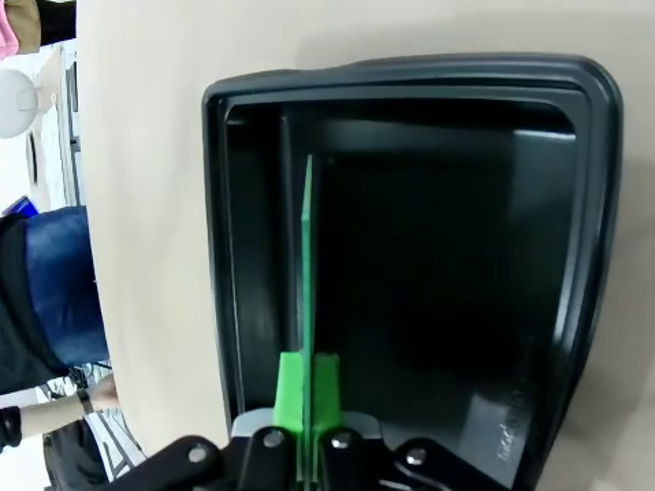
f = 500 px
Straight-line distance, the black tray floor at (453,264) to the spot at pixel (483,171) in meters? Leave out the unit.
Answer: 0.029
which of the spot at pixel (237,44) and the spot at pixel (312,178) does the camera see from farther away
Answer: spot at pixel (237,44)
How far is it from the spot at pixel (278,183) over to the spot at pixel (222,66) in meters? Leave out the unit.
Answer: 0.079
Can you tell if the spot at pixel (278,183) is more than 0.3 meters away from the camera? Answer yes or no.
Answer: no
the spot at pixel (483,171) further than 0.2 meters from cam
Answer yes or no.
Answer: no
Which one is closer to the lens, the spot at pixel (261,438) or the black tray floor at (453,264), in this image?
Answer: spot at pixel (261,438)
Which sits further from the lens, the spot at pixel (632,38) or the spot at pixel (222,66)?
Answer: spot at pixel (222,66)
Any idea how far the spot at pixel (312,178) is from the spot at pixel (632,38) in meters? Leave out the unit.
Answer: 0.117
